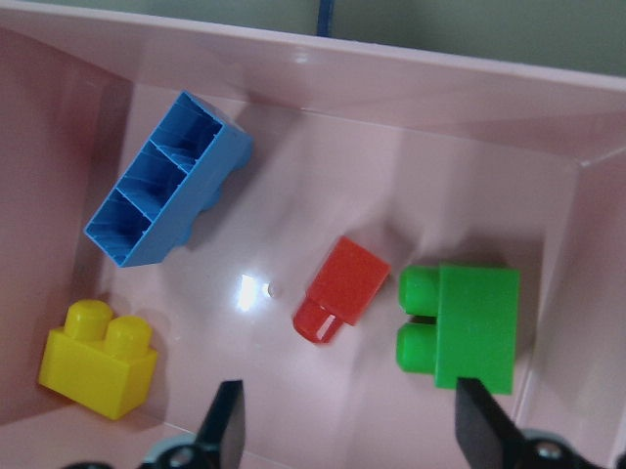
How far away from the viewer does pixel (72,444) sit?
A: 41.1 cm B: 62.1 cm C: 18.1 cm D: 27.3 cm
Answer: D
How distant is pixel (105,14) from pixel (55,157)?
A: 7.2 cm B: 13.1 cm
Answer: B
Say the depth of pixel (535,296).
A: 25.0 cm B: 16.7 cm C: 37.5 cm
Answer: A
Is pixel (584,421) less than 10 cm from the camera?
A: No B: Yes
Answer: A
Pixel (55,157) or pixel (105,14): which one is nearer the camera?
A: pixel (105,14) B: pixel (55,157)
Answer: A
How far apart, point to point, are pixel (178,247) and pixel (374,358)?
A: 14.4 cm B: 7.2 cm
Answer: A
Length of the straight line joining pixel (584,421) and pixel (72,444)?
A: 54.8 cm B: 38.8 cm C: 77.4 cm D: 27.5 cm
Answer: D
